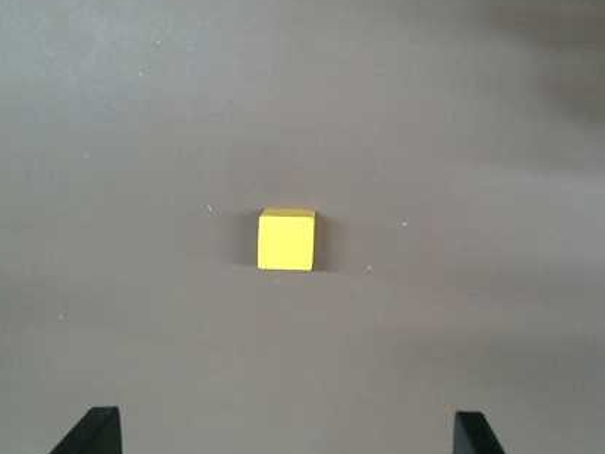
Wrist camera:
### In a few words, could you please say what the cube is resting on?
A plain grey surface

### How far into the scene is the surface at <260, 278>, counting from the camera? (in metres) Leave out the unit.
0.574

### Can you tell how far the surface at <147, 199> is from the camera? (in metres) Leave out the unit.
0.568

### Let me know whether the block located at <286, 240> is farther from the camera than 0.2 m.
yes

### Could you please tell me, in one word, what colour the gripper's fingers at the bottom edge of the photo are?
Black

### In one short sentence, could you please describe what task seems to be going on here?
The open gripper seems to be getting ready to pick up the small cube.

